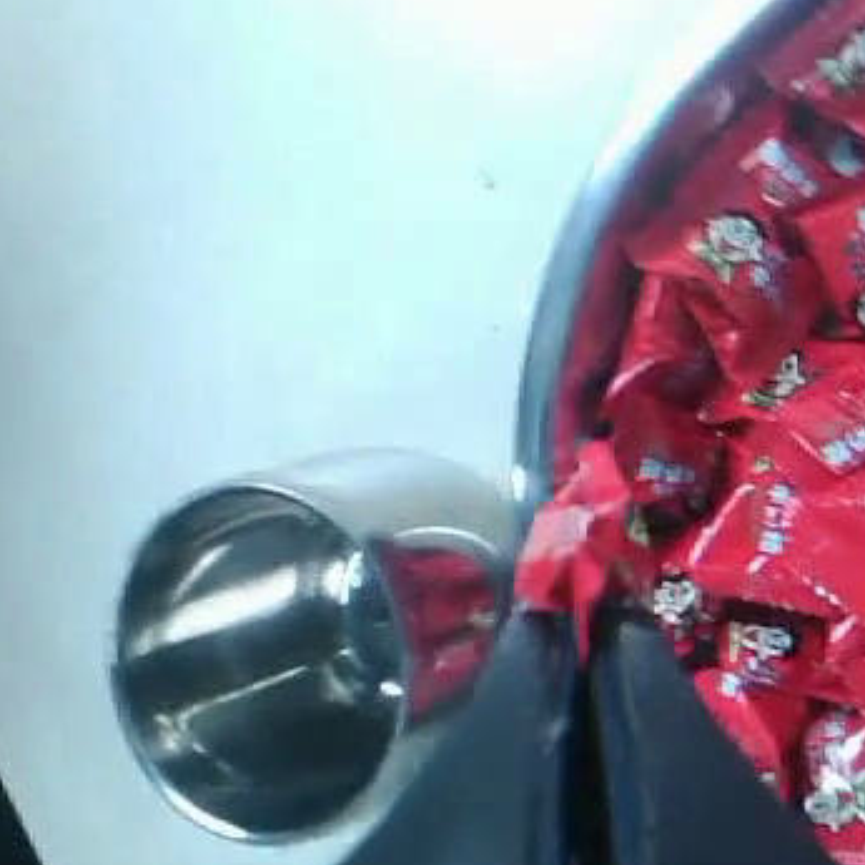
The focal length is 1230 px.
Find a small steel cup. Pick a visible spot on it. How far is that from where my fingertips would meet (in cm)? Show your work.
Where the fingertips would meet: pixel (584, 697), depth ≈ 12.0 cm
Small steel cup: pixel (312, 608), depth ≈ 29.1 cm
Ahead = object depth − fingertip depth = 29.1 − 12.0 = 17.1 cm
Right of the fingertips ≈ -6.5 cm
Down from the fingertips ≈ 2.4 cm
Total distance = √(ahead² + right² + down²) = √(17.1² + (-6.5)² + 2.4²) = 18.5 cm
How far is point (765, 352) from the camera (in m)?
0.253
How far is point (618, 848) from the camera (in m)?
0.080
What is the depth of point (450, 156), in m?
0.304
